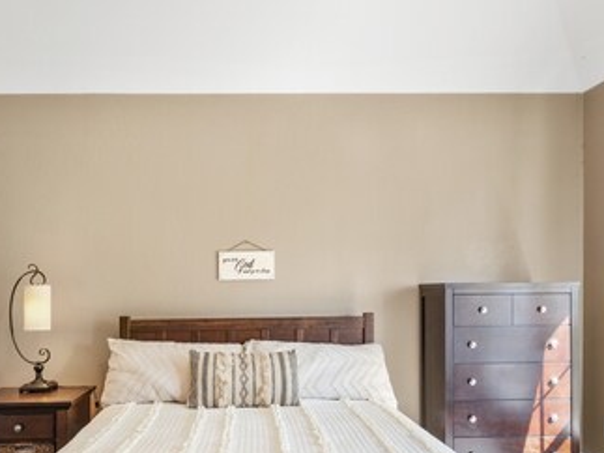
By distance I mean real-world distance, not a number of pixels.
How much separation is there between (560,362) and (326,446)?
1866mm

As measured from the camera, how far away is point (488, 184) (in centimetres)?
379

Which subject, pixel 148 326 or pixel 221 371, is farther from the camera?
pixel 148 326

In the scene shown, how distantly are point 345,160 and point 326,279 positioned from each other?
2.59 feet

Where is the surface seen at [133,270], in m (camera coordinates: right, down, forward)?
(-1.09, 0.29, 3.44)

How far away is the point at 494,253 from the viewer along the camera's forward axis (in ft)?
12.3

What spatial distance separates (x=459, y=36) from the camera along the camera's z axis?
3.58 m

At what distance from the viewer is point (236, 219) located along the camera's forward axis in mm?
3555

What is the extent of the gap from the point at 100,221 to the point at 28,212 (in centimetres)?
46

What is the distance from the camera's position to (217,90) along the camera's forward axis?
3601mm

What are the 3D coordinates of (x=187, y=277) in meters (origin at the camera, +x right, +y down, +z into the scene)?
(-0.75, 0.34, 3.48)

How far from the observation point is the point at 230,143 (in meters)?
3.60

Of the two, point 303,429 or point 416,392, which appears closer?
point 303,429

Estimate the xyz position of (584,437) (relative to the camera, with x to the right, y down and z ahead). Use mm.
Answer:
(1824, 1385, 3690)

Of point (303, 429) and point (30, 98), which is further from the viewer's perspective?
point (30, 98)

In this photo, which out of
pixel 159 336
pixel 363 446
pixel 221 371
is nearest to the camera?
pixel 363 446

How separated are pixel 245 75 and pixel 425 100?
3.88 feet

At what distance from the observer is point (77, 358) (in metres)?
3.34

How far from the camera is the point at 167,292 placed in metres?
3.45

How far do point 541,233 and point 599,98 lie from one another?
2.93ft

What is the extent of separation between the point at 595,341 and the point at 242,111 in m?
2.71

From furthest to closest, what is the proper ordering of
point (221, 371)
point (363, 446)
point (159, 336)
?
1. point (159, 336)
2. point (221, 371)
3. point (363, 446)

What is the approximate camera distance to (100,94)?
3.51m
